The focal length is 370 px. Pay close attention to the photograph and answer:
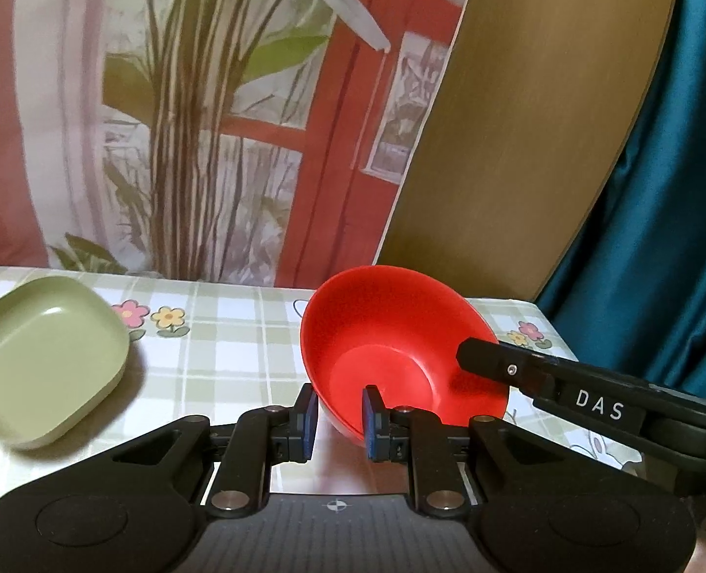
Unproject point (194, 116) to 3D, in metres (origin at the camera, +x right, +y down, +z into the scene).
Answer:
(-0.136, -0.151, 0.274)

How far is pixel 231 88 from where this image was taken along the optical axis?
26.7 cm

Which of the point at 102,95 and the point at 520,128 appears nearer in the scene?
the point at 102,95

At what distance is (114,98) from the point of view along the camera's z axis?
236 mm

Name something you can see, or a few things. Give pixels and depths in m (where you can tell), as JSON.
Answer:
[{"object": "teal curtain", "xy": [661, 229]}, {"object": "wooden panel", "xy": [529, 136], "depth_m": 0.389}, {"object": "red bowl", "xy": [392, 336], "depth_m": 0.225}, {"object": "green square plate", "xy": [40, 357], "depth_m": 0.207}]

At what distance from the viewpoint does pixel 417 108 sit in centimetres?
31.7

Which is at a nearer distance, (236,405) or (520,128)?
(236,405)

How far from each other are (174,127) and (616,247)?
0.567m

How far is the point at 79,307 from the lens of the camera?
244mm

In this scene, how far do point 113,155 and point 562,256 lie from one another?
598 mm

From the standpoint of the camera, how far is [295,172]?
0.333m

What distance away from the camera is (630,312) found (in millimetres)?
424

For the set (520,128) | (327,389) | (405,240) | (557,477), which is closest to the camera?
(557,477)

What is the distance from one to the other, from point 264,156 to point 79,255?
24.5 centimetres

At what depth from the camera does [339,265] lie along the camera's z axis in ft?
1.366

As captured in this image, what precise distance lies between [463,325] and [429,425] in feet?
0.416

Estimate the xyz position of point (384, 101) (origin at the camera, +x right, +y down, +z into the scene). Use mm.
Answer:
(30, -171, 308)

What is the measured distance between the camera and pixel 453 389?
0.206 meters
